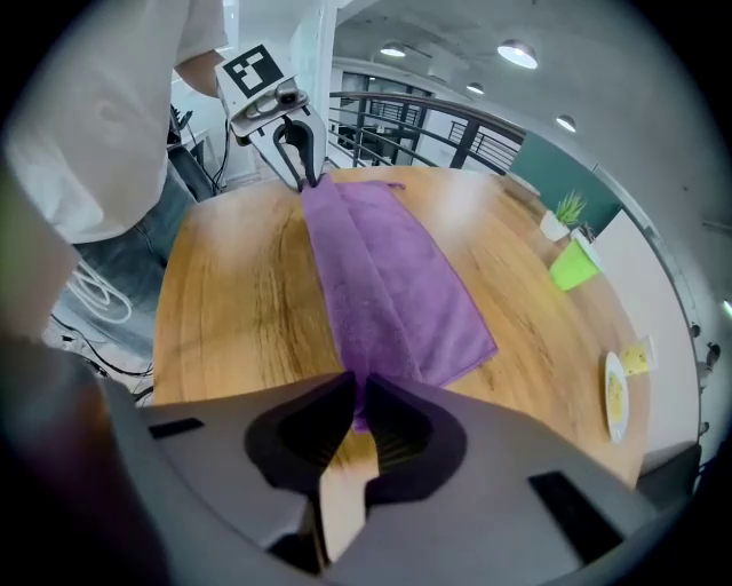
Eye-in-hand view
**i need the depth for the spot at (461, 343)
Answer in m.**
The spot at (461, 343) is at a depth of 0.132 m.

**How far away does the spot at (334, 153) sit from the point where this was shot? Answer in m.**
From the lens, the spot at (334, 153) is about 2.103 m away.

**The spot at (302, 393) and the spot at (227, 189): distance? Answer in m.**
The direct distance between the spot at (302, 393) and the spot at (227, 189) works out to 2.729 m.

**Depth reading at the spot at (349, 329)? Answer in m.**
From the lens, the spot at (349, 329) is about 0.132 m away.

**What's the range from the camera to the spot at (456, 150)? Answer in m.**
The depth of the spot at (456, 150) is 0.736 m.

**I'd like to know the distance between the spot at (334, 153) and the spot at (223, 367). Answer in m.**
The distance from the spot at (334, 153) to the spot at (223, 367) is 2.866 m.

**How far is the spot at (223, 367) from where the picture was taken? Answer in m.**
The range from the camera to the spot at (223, 367) is 0.103 m.

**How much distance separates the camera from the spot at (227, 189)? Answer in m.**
The depth of the spot at (227, 189) is 1.686 m.

